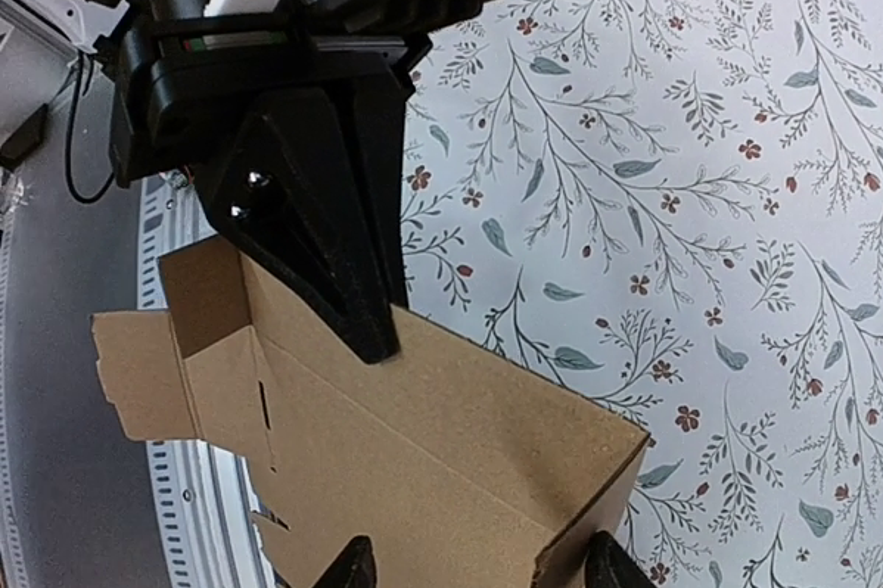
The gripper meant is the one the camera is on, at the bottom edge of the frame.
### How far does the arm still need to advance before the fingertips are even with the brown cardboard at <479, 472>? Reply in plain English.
Something like 42 millimeters.

